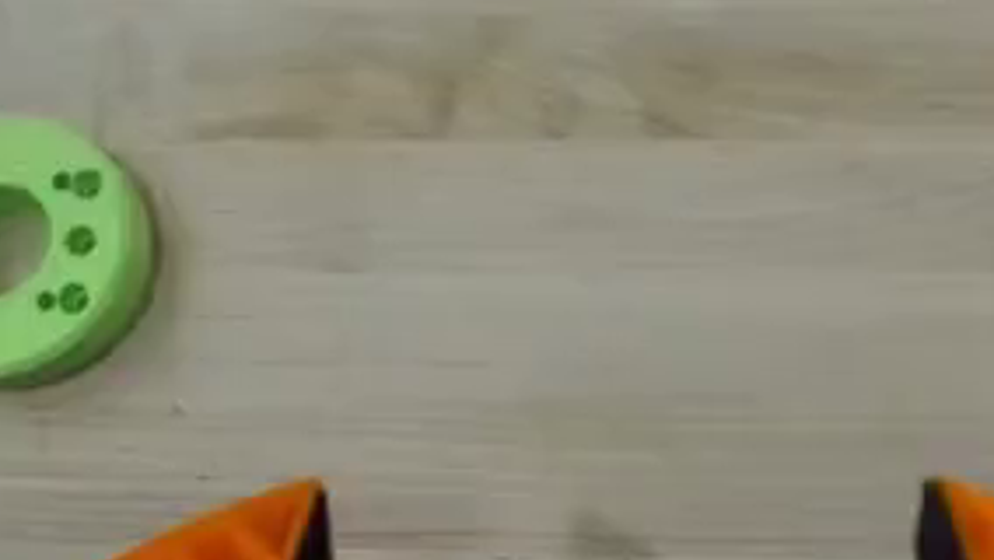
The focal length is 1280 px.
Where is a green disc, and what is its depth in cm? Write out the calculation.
Position in the image: (8, 169)
Opposite edges: (8, 117), (8, 383)
Span in the image = 383 - 117 = 266 px
True span ≈ 8.9 cm
Distance = focal length · true span / span in the image = 1280 · 8.9 / 266 = 42.8 cm
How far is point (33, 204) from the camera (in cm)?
41.9
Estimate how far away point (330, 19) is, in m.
0.437
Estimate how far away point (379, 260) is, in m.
0.418
